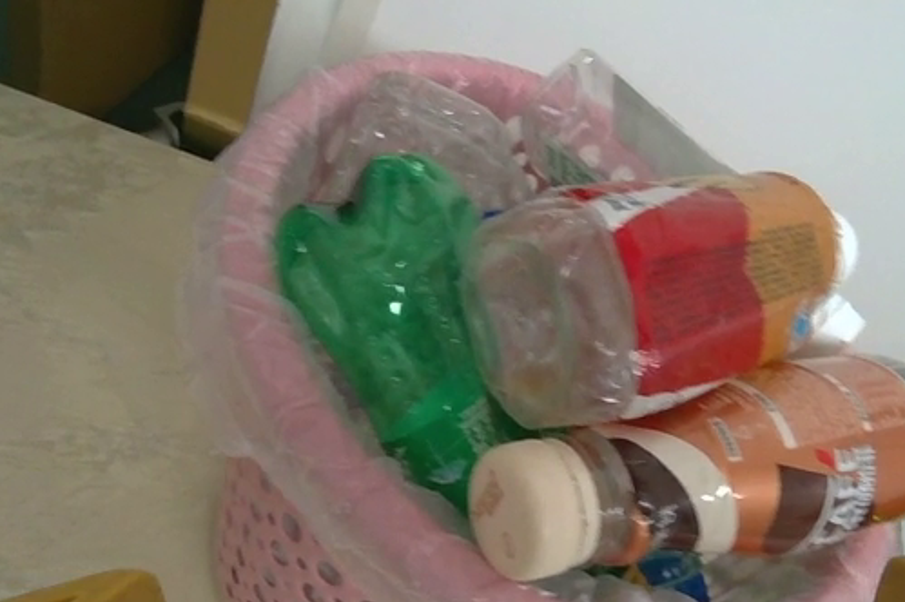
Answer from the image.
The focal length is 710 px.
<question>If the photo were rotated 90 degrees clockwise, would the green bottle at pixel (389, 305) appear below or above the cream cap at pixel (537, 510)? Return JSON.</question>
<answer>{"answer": "above"}</answer>
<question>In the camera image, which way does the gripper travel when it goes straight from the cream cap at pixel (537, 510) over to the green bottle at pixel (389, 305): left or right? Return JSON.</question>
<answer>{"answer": "left"}</answer>
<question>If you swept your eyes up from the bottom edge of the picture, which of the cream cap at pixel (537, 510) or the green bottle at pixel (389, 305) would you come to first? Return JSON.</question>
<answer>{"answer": "the cream cap"}</answer>
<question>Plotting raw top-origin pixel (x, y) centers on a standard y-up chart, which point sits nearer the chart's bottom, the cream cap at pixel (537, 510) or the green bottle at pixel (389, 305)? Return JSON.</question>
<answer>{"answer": "the green bottle"}</answer>
